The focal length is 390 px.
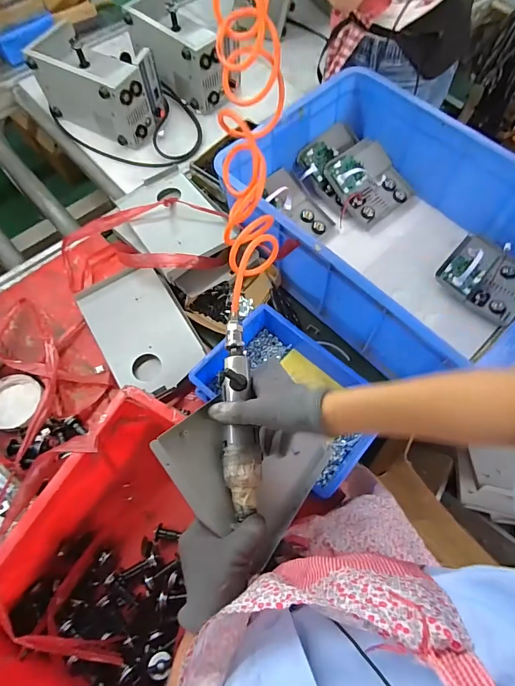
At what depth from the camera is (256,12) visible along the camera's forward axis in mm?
518

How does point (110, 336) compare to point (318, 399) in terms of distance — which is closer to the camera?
point (318, 399)

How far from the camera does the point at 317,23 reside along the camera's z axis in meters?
1.302

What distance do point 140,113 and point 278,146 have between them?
0.409 meters

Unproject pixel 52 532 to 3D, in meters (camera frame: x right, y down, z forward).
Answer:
(-0.301, 0.279, 0.562)

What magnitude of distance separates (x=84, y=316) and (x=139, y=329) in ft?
0.395

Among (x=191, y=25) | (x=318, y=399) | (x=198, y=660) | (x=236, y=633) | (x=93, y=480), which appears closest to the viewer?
(x=198, y=660)

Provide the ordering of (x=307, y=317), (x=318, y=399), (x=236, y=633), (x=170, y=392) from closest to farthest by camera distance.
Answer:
(x=236, y=633) → (x=318, y=399) → (x=170, y=392) → (x=307, y=317)

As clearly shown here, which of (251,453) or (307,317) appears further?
(307,317)

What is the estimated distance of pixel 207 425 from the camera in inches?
16.57

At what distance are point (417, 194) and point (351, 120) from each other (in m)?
0.224

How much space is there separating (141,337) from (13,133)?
6.054ft

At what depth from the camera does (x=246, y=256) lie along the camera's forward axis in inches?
20.02

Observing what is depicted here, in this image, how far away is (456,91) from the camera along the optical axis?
163.4 centimetres

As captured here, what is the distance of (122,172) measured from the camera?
103.9 cm

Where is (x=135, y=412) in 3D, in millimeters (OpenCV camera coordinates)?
(-191, 111, 606)

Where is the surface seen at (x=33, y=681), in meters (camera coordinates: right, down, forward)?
(-0.287, 0.436, 0.484)

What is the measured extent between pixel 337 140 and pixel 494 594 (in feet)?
2.985

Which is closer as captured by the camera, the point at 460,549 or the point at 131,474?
the point at 131,474

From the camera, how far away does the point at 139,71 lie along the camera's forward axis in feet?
3.052

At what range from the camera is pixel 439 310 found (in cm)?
77.6

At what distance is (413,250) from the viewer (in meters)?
0.825

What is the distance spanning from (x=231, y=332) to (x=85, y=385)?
405 millimetres
